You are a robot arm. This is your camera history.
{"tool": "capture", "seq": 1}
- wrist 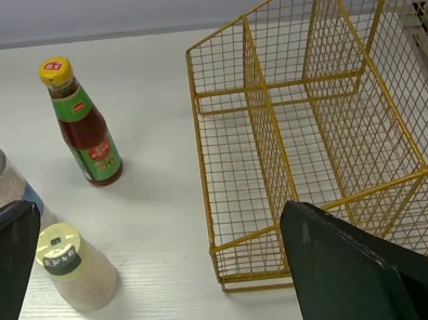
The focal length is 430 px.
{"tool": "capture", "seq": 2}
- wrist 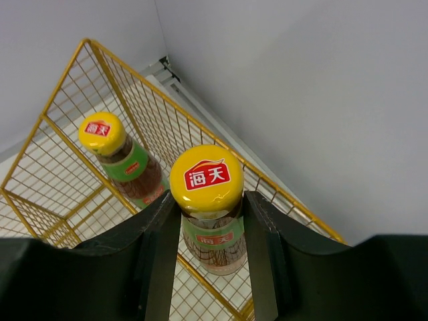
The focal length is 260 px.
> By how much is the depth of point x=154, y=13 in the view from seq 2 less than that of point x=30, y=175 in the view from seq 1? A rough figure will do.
80 mm
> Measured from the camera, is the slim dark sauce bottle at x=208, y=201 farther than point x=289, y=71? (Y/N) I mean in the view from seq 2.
N
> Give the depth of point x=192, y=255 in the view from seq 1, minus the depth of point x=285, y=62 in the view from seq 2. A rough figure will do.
184 mm
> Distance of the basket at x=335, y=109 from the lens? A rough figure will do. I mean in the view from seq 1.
around 576 mm
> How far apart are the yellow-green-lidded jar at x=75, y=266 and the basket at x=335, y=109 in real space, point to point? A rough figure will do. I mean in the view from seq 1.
around 381 mm
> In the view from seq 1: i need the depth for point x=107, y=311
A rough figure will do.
around 446 mm
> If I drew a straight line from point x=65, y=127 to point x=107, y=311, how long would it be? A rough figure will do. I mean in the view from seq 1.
around 203 mm
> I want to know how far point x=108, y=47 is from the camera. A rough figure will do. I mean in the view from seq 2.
around 467 mm
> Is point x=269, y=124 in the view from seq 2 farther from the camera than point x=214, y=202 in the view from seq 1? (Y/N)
N
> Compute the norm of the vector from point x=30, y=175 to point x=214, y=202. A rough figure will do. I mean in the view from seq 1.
around 256 mm
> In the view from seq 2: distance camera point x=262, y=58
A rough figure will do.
around 317 mm
